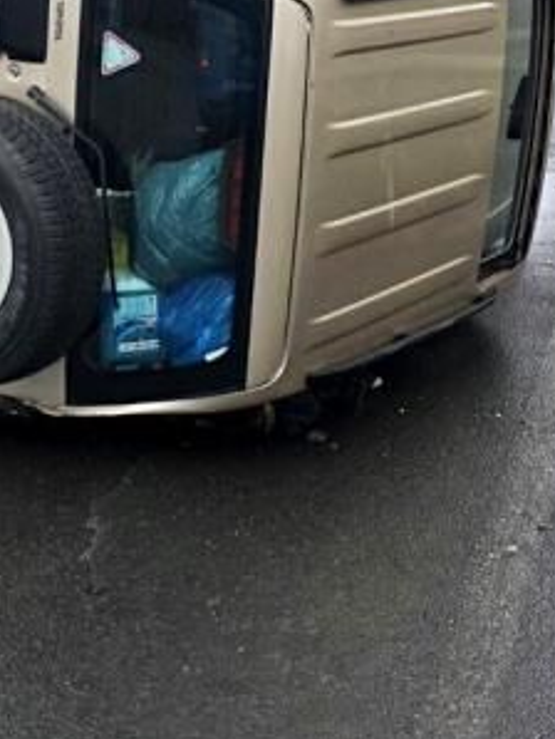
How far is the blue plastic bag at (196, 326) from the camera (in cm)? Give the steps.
Endpoints: (196, 277), (196, 367)
True size ~ 26.9 cm
Size in the image = 367 - 277 = 90 px
Focal length ~ 1410 px
Distance = focal length * true size / size in the image = 1410 * 26.9 / 90 = 421.4 cm
